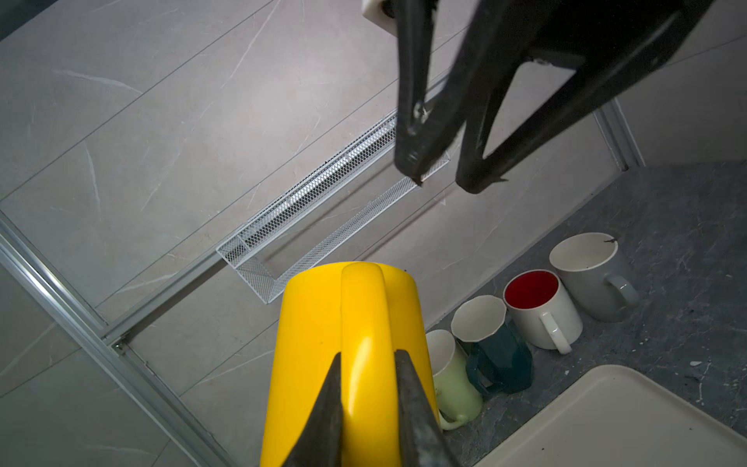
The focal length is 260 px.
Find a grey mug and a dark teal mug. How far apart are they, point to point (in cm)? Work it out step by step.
Grey mug: pixel (595, 261), depth: about 37.1 cm
Dark teal mug: pixel (499, 360), depth: about 35.0 cm
Offset across the image: about 19.0 cm
Depth offset = 37.1 - 35.0 = 2.1 cm
Distance = sqrt(offset across the image^2 + depth offset^2) = sqrt(19.0^2 + 2.1^2) = 19.1 cm
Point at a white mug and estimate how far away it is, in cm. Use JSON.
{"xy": [543, 312], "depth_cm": 36.6}
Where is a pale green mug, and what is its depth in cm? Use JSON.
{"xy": [457, 396], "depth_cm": 36.1}
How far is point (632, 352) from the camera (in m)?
0.329
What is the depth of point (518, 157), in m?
0.106
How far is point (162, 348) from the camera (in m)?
0.576
